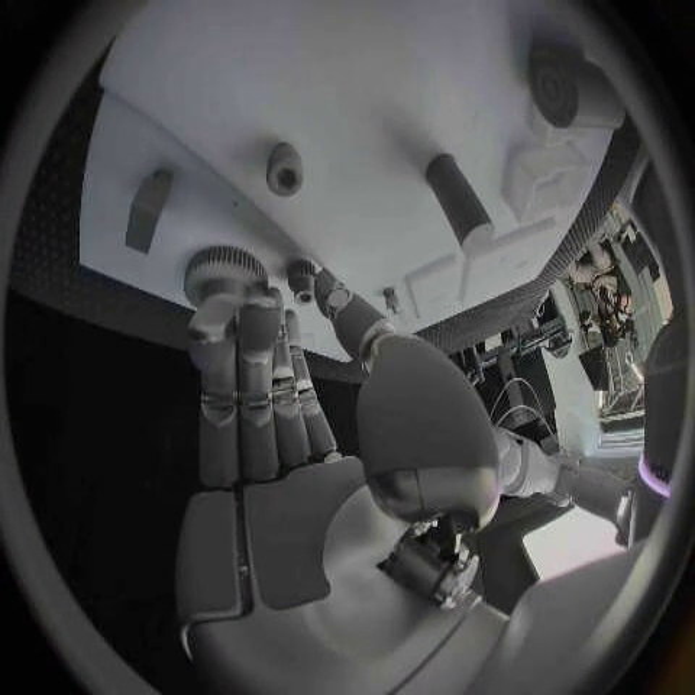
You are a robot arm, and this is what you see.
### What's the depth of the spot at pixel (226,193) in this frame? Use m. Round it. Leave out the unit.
0.08

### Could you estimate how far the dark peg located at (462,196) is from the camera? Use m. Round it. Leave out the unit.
0.06

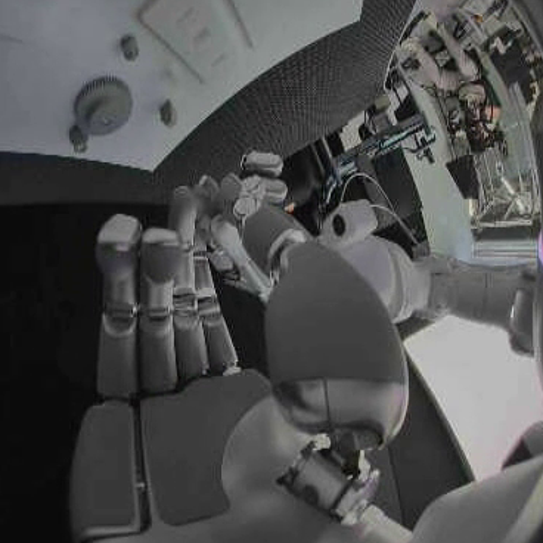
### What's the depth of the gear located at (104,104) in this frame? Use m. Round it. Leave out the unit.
0.12

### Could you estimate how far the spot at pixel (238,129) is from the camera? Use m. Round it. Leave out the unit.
0.34

